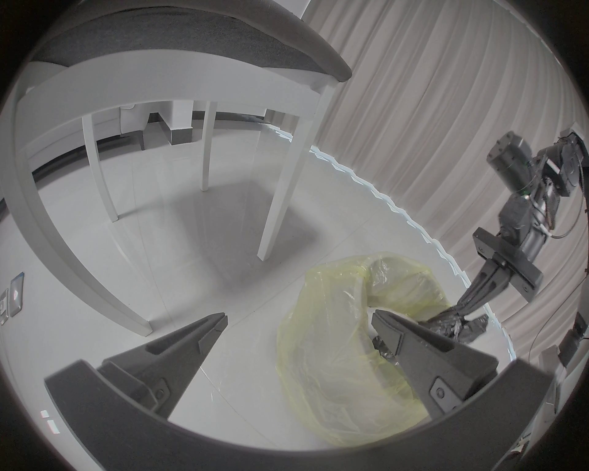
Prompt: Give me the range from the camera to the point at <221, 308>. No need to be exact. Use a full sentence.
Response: From where the picture was taken, the point at <221, 308> is about 0.31 m away.

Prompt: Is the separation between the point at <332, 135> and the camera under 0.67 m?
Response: no

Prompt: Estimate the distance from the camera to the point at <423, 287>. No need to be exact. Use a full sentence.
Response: The point at <423, 287> sits 0.23 m from the camera.

